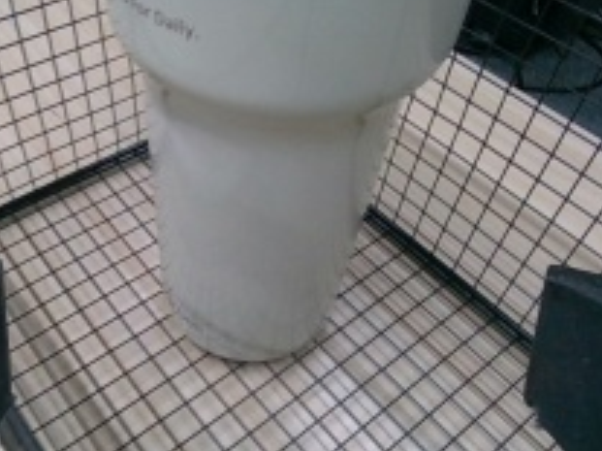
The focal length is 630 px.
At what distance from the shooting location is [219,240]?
8.12 inches

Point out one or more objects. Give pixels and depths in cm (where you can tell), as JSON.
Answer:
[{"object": "basket", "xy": [27, 100]}, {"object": "tumbler", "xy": [289, 144], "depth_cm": 17.1}]

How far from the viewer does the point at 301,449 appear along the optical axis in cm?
25.2

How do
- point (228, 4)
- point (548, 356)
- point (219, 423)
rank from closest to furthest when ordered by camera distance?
1. point (548, 356)
2. point (228, 4)
3. point (219, 423)

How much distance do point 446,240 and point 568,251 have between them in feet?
0.20

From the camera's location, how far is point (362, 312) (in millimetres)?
302

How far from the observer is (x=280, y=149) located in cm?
17.2

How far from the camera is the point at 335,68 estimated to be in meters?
0.15

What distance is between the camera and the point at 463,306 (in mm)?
315

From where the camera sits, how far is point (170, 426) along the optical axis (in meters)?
0.25

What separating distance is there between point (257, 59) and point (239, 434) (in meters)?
0.16

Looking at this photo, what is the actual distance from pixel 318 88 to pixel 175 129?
4.8 cm

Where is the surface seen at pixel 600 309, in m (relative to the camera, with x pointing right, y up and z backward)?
(0.037, -0.011, -0.086)

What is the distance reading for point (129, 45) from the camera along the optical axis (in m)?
0.16

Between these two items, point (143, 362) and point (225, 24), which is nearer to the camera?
point (225, 24)

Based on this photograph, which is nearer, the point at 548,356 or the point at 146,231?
the point at 548,356

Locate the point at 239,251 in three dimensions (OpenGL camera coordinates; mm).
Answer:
(-21, -9, -208)
